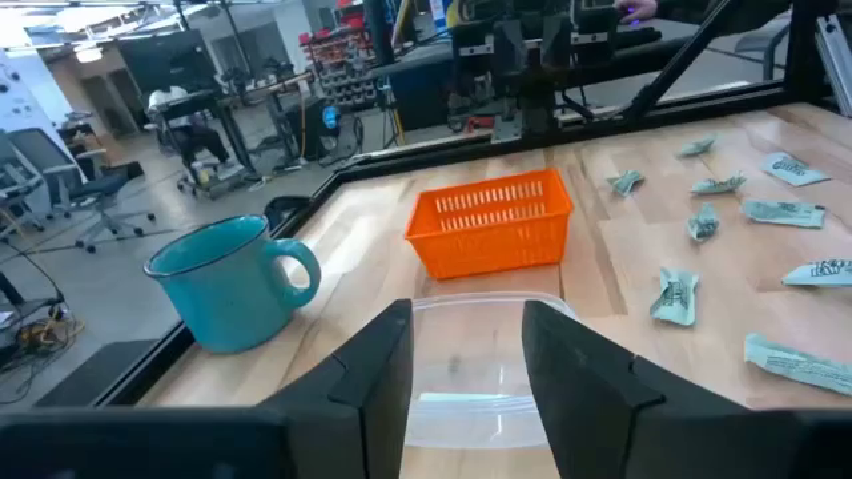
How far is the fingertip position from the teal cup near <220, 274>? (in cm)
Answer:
31.3 cm
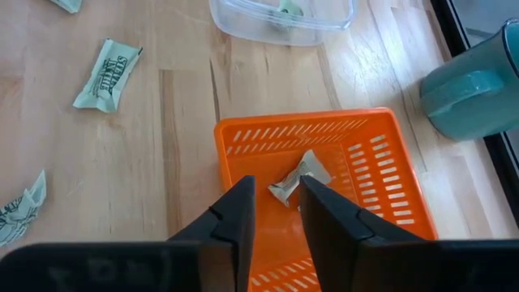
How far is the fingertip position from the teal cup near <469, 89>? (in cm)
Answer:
24.2 cm
